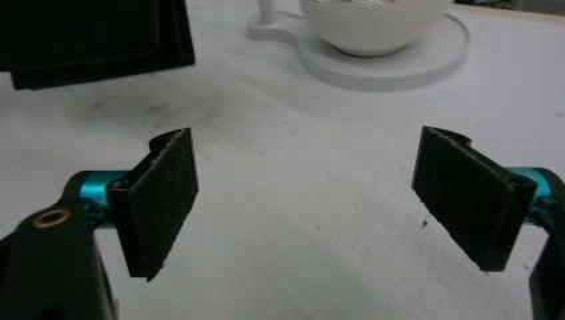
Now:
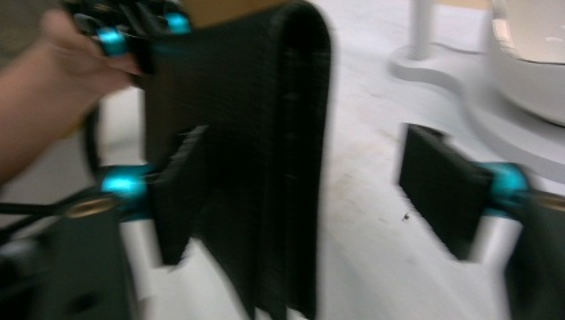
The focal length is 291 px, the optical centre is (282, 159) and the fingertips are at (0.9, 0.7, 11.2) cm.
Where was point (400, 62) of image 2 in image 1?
[251, 25]
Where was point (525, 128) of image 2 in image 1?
[335, 59]
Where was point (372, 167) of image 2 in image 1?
[231, 101]
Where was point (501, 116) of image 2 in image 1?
[321, 54]
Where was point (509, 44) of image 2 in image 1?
out of view
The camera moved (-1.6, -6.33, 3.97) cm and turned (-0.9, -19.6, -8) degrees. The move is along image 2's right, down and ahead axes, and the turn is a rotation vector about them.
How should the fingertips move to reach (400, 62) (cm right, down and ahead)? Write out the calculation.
Same point in image 1: (251, 25)
Lens distortion: small
Without the rotation = (251, 25) rotated by (0.9, 19.6, 8) degrees = (372, 19)
Shift in y = 19 - 62 = -43 px
Pixels from centre = 19 - 159 = -140 px
Depth = (focal length * move down - pixels from centre * move ahead) / shift = (291 * (-6.33) - (-140) * 3.97) / (-43) = (-1842.03 - (-555.8)) / (-43) = -1286.23 / (-43) = 29.9 cm
Right of the camera: about 12.2 cm
Down from the camera: about -10.1 cm
From the fingertips = (right, down, depth) - fingertips = (12.2, -10.1, 29.9) - (0.9, 0.7, 11.2) = (11.3, -10.8, 18.7) cm
Between the fingers? no
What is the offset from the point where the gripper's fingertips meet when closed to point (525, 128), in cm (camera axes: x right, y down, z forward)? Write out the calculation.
Same point in image 1: (335, 59)
Lens distortion: small
Without the rotation = (335, 59) rotated by (0.9, 19.6, 8) degrees = (467, 56)
Shift in y = 56 - 128 = -72 px
Pixels from centre = 56 - 159 = -103 px
Depth = (focal length * move down - pixels from centre * move ahead) / shift = (291 * (-6.33) - (-103) * 3.97) / (-72) = (-1842.03 - (-408.91)) / (-72) = -1433.12 / (-72) = 19.9 cm
Right of the camera: about 16.9 cm
Down from the camera: about -2.1 cm
From the fingertips = (right, down, depth) - fingertips = (16.9, -2.1, 19.9) - (0.9, 0.7, 11.2) = (16.0, -2.8, 8.7) cm
Between the fingers? no
